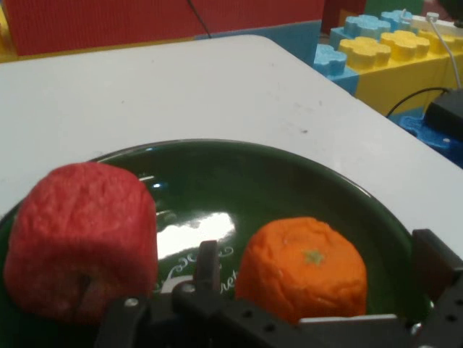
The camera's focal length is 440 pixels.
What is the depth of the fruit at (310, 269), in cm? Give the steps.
Actual span: about 5.8 cm
Opposite edges: (239, 269), (366, 269)
Span in the image = 366 - 239 = 127 px
Depth = focal length * actual span / span in the image = 440 * 5.8 / 127 = 20.1 cm
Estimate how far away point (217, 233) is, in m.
0.274
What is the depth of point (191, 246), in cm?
26.4
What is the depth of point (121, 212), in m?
0.197
